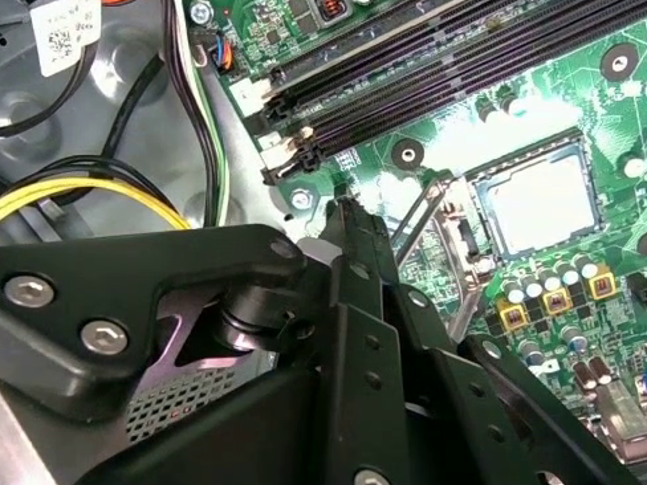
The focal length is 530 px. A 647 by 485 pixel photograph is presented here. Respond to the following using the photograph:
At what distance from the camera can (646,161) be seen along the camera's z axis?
0.195 m

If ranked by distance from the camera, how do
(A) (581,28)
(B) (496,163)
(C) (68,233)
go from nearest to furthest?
(A) (581,28)
(B) (496,163)
(C) (68,233)

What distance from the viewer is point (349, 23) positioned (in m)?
0.172

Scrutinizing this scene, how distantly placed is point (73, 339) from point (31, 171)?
0.175 m

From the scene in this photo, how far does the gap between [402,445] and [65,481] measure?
0.145ft

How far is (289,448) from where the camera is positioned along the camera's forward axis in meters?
0.072

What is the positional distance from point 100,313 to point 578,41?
17.0 cm

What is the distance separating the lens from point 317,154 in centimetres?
18.7

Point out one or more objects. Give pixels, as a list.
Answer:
- yellow cable [53, 192]

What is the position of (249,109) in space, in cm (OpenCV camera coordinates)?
(-2.6, -4.7, 18.9)

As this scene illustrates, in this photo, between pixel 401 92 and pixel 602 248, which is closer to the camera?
pixel 401 92

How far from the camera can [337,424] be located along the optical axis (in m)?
0.071

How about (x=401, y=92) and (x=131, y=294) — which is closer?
(x=131, y=294)

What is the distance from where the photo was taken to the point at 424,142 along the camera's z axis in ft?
0.638

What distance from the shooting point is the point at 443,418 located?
9.0 cm

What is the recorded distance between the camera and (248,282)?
0.354 feet

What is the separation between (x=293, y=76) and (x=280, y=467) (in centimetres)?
13.6

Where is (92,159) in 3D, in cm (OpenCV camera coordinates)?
(-6.8, -2.4, 15.5)
